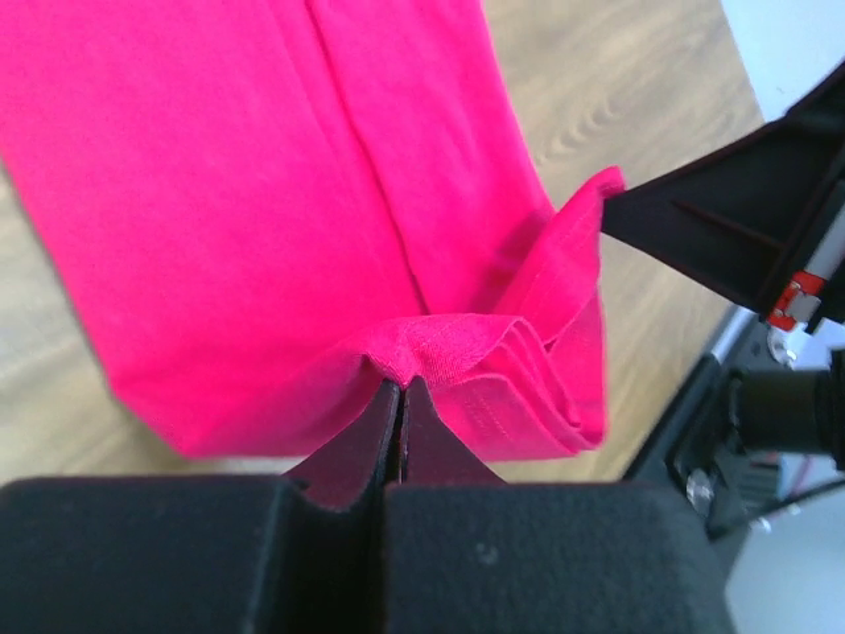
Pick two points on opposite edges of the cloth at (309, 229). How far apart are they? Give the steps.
Actual size ≈ 20.5 cm
Endpoints: (37, 229), (598, 229)
Size in the image = 598 - 37 = 561 px
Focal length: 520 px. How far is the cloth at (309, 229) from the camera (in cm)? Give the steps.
Depth = focal length * actual size / size in the image = 520 * 20.5 / 561 = 19.0 cm
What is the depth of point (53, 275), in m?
0.165
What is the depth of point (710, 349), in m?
0.399
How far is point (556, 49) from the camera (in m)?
0.329
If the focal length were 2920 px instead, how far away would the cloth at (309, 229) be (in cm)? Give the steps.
Depth = focal length * actual size / size in the image = 2920 * 20.5 / 561 = 106.7 cm
